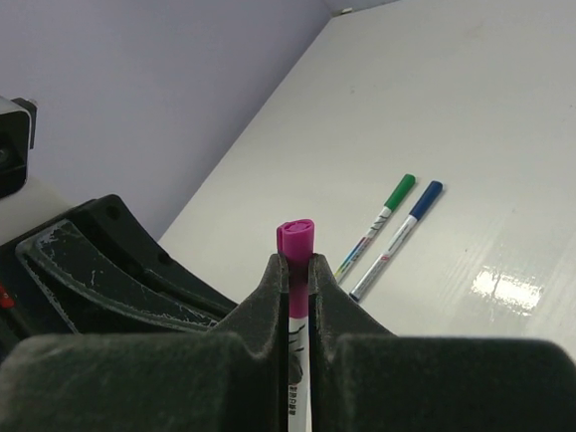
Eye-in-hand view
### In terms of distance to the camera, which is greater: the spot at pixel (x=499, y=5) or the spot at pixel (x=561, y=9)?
The spot at pixel (x=499, y=5).

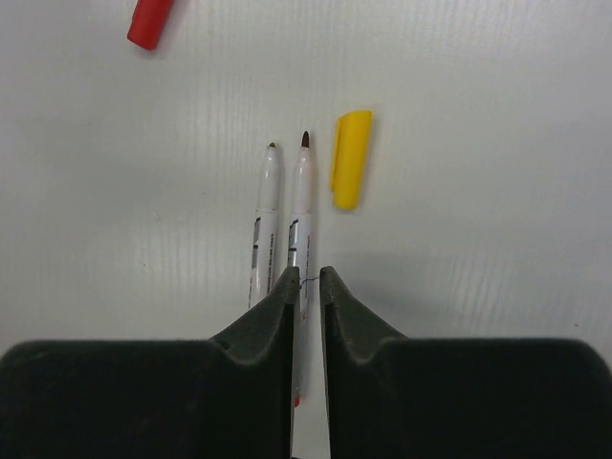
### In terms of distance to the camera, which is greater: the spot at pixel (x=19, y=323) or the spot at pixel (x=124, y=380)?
The spot at pixel (x=19, y=323).

